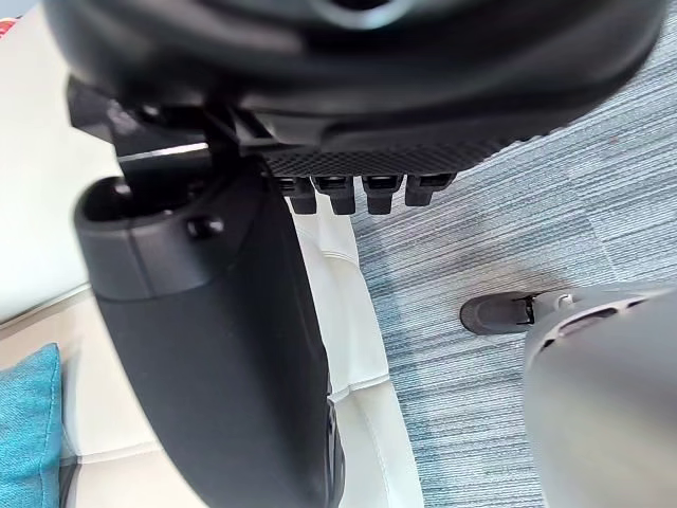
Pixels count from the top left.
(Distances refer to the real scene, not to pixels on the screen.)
Checking: how far is the spot at (433, 210) from the spot at (467, 234)? Tell me briefly.
=> 7.9 centimetres or so.
please estimate depth for the spot at (376, 440)
Tell me briefly.
=> Roughly 42.0 centimetres.
What distance separates the spot at (571, 443) from the spot at (374, 18)? Tell me briefly.
=> They're about 21.7 centimetres apart.
Looking at this photo, what's the depth of the spot at (433, 210)? Tell me briefly.
=> Somewhere near 61.5 centimetres.
Tell me how far it is between the spot at (376, 440) and the spot at (657, 457). Tell me briefly.
=> roughly 33.9 centimetres
At what distance from the camera does the spot at (50, 370) appear? Tell me briefly.
=> I'd say 34.2 centimetres.
How far away from the viewer does the spot at (571, 443) sit? Tell me briefly.
=> I'd estimate 17.0 centimetres.
